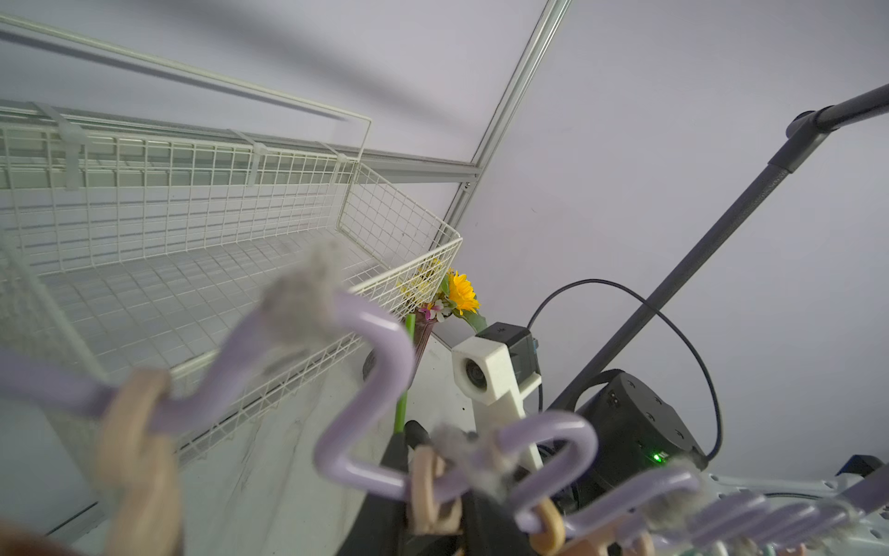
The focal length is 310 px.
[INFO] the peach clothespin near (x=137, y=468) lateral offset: left: 0.060m
